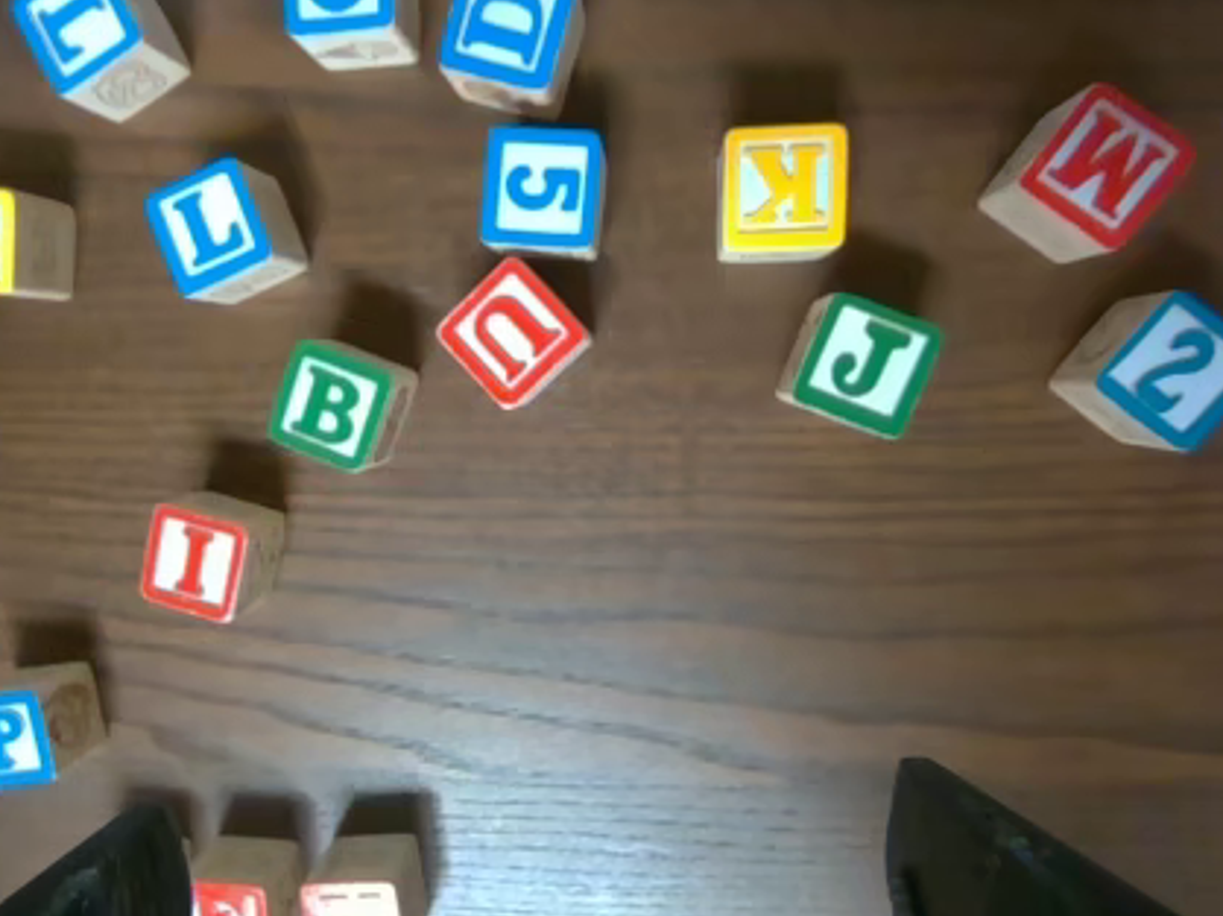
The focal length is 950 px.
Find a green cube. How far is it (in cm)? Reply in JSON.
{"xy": [864, 352], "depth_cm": 24.1}
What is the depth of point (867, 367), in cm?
24.2
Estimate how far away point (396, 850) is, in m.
0.30
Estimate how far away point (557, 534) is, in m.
0.29
